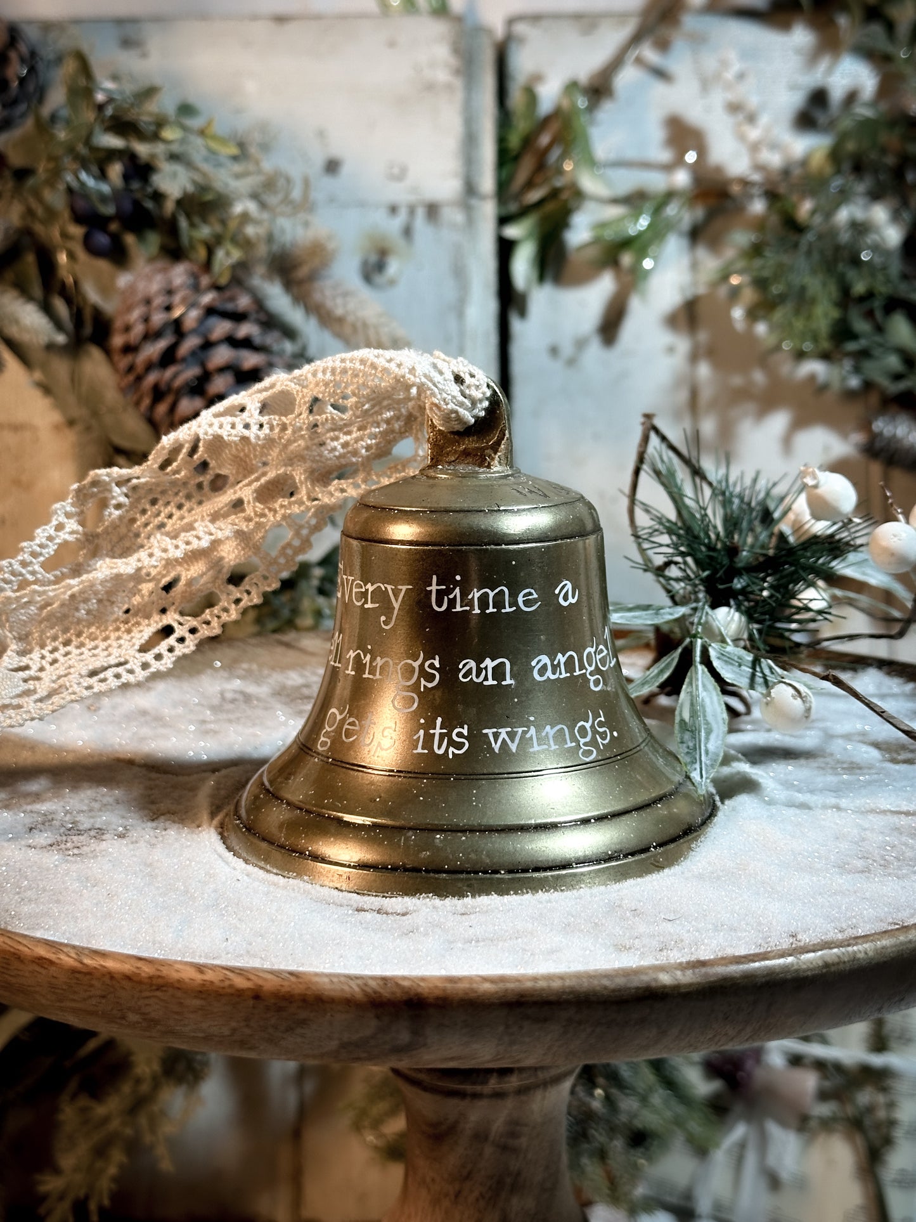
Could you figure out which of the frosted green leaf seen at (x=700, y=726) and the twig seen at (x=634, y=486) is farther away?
the twig
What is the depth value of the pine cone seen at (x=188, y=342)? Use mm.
713 millimeters
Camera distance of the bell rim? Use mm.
445 millimeters
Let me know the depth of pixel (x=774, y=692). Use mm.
520 millimeters
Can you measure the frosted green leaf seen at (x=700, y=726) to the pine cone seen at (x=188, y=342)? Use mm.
304 millimeters
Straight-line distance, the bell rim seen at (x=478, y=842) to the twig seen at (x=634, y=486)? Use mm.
156 millimeters
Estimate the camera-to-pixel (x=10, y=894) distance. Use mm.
432 millimeters
